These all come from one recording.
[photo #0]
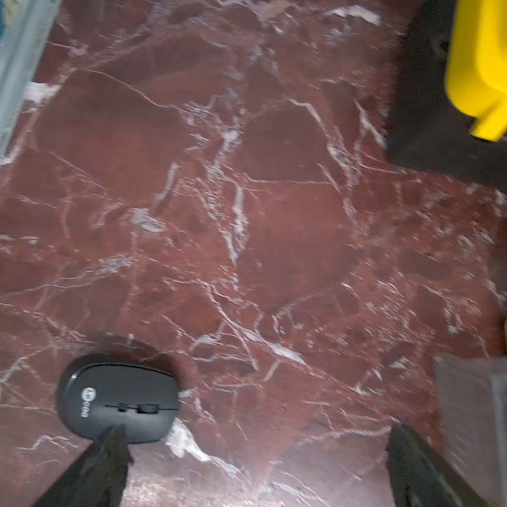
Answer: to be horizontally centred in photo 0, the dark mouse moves right.
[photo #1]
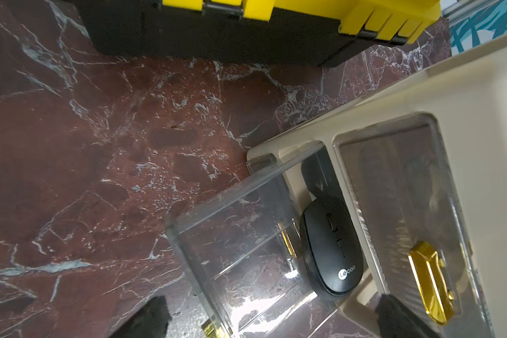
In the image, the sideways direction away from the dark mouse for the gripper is left.
